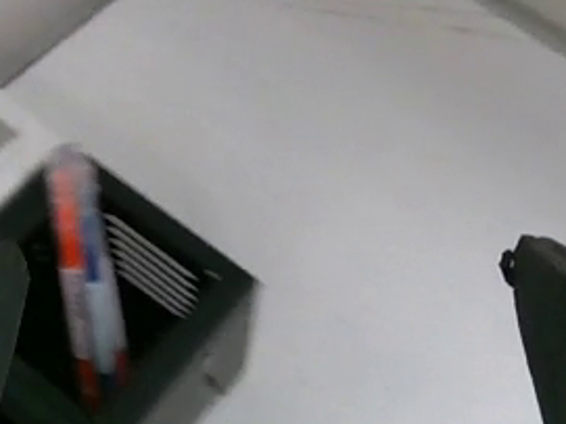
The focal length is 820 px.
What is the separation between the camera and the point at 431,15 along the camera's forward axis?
1.940 ft

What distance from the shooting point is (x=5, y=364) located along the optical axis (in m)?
0.146

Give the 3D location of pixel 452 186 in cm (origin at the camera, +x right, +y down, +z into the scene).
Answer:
(10.9, -1.7, 52.5)

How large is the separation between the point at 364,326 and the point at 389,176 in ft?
0.340

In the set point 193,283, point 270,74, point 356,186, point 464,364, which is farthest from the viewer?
point 270,74

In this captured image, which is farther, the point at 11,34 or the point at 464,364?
the point at 11,34

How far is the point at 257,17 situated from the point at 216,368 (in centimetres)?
28.5

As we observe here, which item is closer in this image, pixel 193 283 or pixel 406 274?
pixel 193 283

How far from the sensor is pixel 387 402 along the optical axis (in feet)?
1.503

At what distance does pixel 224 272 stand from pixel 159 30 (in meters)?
0.273

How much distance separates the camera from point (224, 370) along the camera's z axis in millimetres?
403

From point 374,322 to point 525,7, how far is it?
0.290m

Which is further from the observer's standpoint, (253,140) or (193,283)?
(253,140)

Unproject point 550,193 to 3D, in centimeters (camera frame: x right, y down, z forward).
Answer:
(17.5, -1.3, 53.0)

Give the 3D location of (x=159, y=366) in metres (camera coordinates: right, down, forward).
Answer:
(-0.048, 0.060, 0.324)

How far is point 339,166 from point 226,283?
0.201m

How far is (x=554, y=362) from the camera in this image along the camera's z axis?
0.423ft

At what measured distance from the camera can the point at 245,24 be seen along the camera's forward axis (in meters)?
0.571

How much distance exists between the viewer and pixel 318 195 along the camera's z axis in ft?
1.686

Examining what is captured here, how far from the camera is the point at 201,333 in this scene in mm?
331

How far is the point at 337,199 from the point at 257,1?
16.8 cm

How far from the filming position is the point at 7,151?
0.362m

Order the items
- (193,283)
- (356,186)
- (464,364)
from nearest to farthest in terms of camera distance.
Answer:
(193,283) < (464,364) < (356,186)
